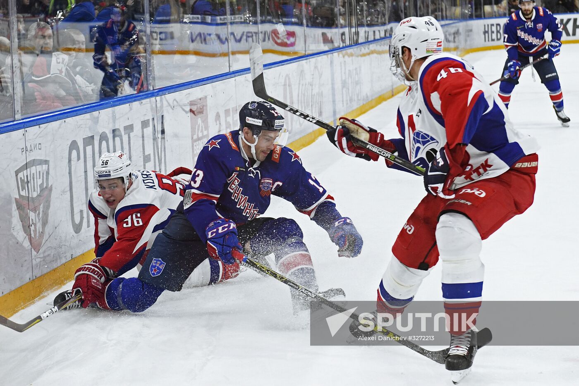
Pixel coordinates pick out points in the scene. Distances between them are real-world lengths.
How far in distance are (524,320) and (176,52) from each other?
4.61 metres

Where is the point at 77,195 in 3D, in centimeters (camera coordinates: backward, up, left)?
(-658, -1, 102)

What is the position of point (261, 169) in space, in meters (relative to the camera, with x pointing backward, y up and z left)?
(-5.71, 0.10, 0.12)

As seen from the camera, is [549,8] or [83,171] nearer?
[83,171]

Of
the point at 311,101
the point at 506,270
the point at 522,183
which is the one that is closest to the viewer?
the point at 522,183

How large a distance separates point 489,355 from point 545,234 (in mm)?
2881

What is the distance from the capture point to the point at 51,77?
263 inches

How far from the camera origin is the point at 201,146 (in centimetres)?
927

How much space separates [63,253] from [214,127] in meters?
3.36

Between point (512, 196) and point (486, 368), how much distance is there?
62cm

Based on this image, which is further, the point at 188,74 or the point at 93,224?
the point at 188,74

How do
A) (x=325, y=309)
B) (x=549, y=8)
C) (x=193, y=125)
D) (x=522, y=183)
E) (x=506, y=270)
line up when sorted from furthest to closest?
(x=549, y=8) → (x=193, y=125) → (x=506, y=270) → (x=325, y=309) → (x=522, y=183)

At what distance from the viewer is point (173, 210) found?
248 inches

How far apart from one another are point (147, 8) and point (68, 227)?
2.37m

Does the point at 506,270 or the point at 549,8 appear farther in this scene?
the point at 549,8

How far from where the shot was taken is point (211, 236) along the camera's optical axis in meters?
5.12

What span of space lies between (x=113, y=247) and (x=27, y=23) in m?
1.17

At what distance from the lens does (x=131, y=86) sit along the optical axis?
26.1 ft

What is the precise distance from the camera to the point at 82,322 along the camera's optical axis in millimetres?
5555

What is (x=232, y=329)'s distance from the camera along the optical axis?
17.5 feet

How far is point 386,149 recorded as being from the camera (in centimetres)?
529

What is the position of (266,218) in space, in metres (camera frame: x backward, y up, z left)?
(-5.92, -0.11, 0.10)

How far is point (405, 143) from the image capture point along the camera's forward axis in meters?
5.01
